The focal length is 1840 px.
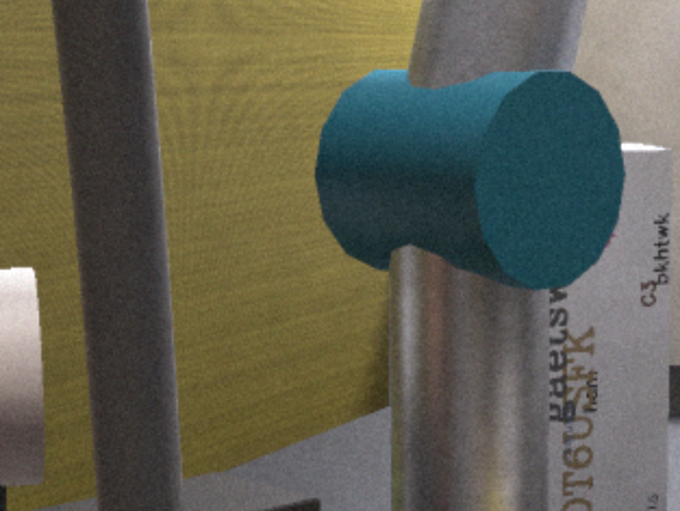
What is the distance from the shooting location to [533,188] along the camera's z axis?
1.839 feet

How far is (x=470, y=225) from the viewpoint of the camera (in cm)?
55.0

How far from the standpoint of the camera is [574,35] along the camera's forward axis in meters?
0.585

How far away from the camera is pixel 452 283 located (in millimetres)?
573

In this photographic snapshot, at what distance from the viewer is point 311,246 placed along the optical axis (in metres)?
1.105

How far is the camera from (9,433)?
58.6 centimetres

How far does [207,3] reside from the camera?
993mm

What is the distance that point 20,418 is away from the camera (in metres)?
0.585
